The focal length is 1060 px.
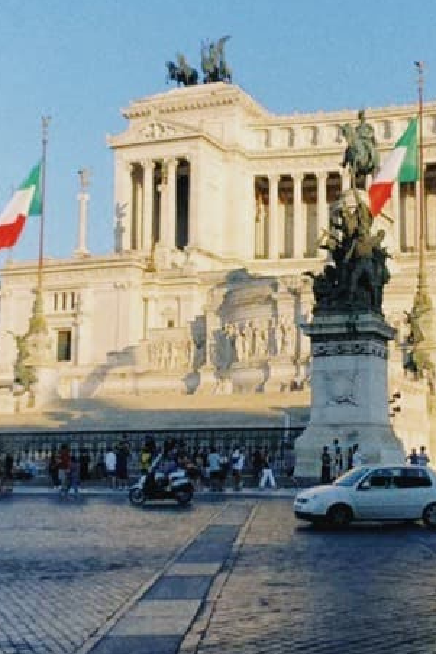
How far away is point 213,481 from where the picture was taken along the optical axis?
30.6 meters

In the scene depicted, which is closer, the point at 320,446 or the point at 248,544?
the point at 248,544

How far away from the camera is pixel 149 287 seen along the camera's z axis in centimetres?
7470

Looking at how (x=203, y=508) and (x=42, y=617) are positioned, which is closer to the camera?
(x=42, y=617)

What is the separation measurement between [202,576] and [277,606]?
7.28 feet

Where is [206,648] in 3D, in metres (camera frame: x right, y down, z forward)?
(-0.09, 2.44, 8.00)

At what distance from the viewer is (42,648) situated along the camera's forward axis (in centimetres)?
807

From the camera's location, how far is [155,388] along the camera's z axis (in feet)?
193

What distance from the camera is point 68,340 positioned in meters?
75.7

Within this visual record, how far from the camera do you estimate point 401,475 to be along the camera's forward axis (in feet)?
62.8

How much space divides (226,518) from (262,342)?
40683 millimetres

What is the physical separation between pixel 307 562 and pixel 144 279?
61.8 metres

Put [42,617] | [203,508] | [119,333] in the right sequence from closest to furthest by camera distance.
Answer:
1. [42,617]
2. [203,508]
3. [119,333]

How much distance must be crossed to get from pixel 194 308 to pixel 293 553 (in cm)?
5904

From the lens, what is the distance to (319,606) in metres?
9.85

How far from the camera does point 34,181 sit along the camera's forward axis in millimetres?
55780

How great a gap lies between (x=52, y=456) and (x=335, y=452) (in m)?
10.7

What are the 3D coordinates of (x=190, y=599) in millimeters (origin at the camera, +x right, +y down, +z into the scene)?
(-263, 2634, 10225)

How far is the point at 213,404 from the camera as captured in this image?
45.6 m

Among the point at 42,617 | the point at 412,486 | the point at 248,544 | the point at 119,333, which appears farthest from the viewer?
the point at 119,333

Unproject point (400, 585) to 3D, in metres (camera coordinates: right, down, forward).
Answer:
(1.96, 2.79, 11.28)

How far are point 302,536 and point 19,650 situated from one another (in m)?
9.67
